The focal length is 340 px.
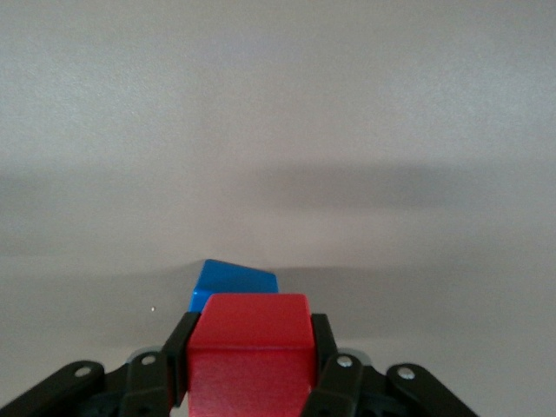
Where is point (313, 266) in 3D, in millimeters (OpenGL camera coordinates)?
(22, -38, -230)

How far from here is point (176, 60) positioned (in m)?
0.198

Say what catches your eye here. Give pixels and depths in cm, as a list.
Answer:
- red block (250, 351): 12.6 cm
- blue cube (230, 281): 20.2 cm

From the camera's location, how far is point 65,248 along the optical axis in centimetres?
21.7

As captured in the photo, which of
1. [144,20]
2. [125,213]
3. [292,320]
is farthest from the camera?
[125,213]

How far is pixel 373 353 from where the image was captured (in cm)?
24.7

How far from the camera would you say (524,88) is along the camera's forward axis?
8.40 inches

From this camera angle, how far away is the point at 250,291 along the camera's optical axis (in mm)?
199

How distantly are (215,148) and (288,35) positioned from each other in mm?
80

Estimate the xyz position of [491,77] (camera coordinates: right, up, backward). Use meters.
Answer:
(0.134, 0.084, -0.211)

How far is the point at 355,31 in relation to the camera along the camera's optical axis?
0.659ft

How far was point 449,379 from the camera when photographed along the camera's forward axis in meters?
0.255

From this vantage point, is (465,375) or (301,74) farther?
(465,375)

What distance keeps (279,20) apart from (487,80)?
136 millimetres

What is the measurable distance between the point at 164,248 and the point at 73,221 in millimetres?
60

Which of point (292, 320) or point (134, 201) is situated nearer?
point (292, 320)

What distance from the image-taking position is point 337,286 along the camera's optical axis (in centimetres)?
23.4

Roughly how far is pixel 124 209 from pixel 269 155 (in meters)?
0.099
